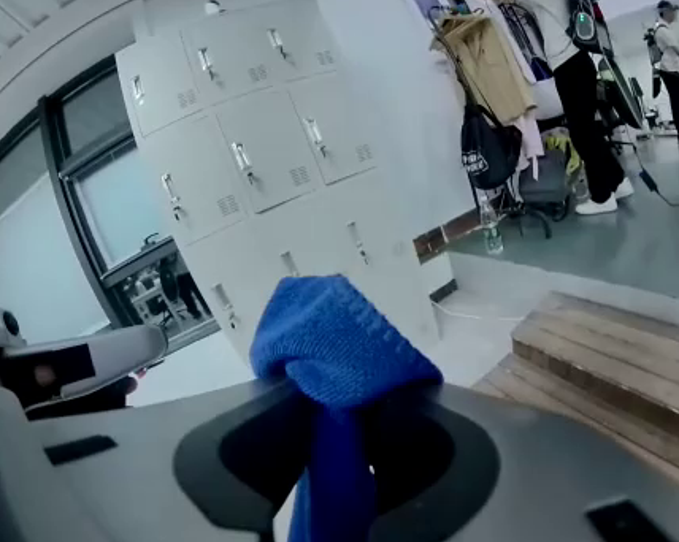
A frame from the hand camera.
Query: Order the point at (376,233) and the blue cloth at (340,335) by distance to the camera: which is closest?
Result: The blue cloth at (340,335)
